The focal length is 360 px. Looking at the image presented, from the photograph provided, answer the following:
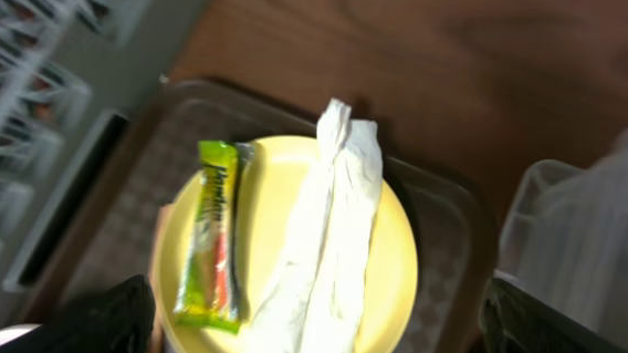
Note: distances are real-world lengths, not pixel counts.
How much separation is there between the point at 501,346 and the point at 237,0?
0.339m

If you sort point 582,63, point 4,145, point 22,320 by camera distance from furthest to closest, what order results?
point 582,63
point 22,320
point 4,145

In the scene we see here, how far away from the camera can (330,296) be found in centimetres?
25.9

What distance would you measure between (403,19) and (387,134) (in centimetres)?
10.8

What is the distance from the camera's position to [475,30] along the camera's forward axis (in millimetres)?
306

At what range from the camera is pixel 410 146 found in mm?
286

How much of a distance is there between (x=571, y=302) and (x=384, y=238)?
0.376ft

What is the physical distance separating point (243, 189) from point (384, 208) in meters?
0.106

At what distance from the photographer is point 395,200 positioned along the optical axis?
0.252 metres

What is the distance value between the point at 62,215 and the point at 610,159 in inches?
14.04

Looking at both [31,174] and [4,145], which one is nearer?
[4,145]

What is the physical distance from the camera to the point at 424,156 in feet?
0.930

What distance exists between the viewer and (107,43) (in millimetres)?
255

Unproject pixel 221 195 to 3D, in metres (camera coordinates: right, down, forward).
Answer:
(-0.066, 0.013, 0.256)

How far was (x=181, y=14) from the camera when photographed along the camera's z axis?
31.1cm

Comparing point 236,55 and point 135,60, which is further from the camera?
point 236,55

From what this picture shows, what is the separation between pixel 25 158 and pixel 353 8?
10.90 inches

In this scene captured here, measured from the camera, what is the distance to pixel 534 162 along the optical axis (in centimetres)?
27.6

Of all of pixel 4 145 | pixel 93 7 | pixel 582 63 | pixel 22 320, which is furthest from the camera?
pixel 582 63

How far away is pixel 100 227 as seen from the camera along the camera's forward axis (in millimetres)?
287

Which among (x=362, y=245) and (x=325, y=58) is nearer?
(x=362, y=245)

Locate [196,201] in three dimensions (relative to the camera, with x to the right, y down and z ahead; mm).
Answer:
(-89, 19, 272)

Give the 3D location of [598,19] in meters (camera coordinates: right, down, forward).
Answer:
(0.239, -0.132, 0.300)
